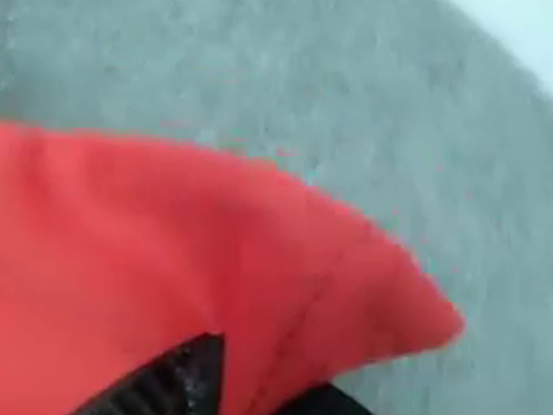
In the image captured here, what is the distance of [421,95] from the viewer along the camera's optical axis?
0.383 metres

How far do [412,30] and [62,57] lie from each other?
0.175 meters

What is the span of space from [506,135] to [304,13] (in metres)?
0.119

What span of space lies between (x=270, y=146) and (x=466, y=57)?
13.5cm

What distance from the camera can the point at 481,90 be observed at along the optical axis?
40.5 cm

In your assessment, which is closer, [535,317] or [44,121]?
[44,121]

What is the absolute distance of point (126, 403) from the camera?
11.1cm

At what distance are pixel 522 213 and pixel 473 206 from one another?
0.101 feet

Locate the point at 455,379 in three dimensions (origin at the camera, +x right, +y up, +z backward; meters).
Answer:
(0.073, -0.070, -0.334)

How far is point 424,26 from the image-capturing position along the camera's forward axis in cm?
40.1

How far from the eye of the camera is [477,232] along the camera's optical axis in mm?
369

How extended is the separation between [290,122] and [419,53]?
91 millimetres

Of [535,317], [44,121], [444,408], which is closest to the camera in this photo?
[44,121]

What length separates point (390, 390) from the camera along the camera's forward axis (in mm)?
316

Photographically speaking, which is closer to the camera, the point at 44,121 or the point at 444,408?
the point at 44,121

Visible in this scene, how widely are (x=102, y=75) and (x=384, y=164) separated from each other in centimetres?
12.6

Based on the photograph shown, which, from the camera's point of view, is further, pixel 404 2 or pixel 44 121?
pixel 404 2

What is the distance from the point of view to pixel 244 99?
0.332 meters

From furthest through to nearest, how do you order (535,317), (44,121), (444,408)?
(535,317) > (444,408) > (44,121)

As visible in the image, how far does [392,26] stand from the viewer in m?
0.390

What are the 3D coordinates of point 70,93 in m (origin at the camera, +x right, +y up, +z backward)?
(-0.074, 0.041, -0.295)

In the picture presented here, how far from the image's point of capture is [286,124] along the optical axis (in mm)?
338

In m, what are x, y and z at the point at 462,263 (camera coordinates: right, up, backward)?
(0.082, -0.024, -0.358)
